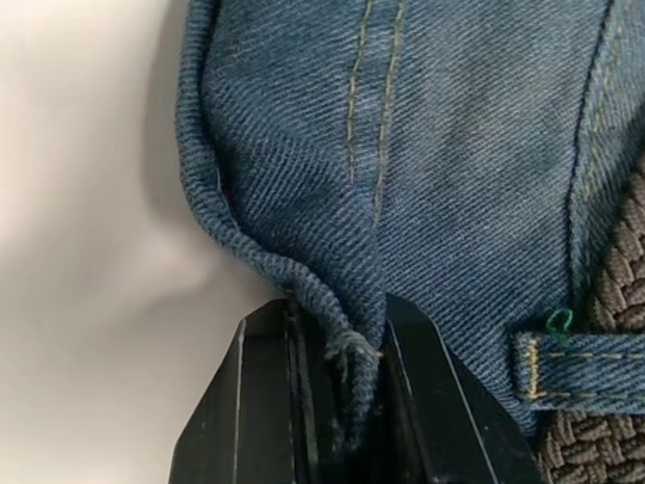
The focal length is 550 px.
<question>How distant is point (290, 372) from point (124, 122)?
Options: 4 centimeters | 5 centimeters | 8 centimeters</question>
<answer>5 centimeters</answer>
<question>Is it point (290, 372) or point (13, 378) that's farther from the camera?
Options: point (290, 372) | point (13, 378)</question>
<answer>point (13, 378)</answer>
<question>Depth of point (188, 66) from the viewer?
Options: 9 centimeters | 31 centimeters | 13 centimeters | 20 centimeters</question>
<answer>9 centimeters</answer>
